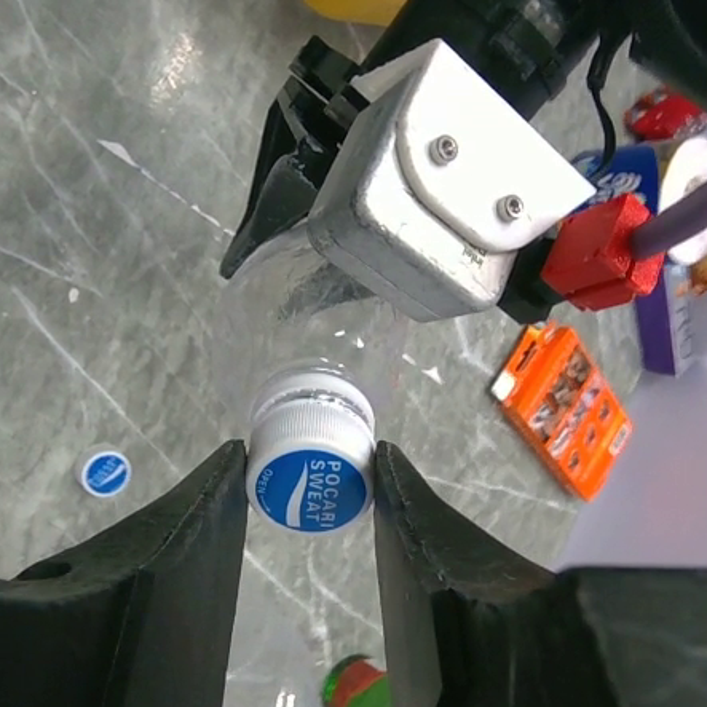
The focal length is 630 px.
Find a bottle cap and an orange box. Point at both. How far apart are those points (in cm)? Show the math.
Bottle cap: pixel (101, 470), depth ≈ 37.9 cm
Orange box: pixel (554, 394), depth ≈ 59.1 cm
Gap in the image plane ≈ 35.2 cm
Depth gap = 59.1 - 37.9 = 21.2 cm
Straight-line distance = sqrt(gap in the image plane^2 + depth gap^2) = sqrt(35.2^2 + 21.2^2) = 41.1 cm
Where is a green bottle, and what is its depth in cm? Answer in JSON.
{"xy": [356, 690], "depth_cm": 50.5}
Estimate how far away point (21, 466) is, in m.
0.367
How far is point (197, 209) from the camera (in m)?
0.396
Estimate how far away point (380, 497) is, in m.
0.121
